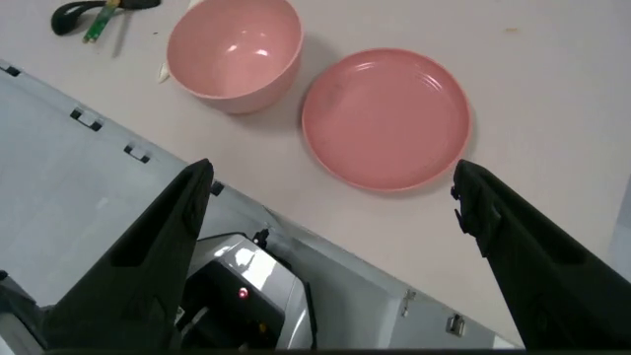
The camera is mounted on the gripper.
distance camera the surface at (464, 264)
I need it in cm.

Around 26.3 cm.

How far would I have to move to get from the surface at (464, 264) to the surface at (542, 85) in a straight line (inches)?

Around 7.9 in.

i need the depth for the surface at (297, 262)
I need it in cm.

Around 102.9 cm.

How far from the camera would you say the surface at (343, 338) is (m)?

Around 0.939 m.

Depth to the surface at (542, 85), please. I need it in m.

Around 0.312 m.

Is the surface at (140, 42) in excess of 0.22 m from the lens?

Yep.

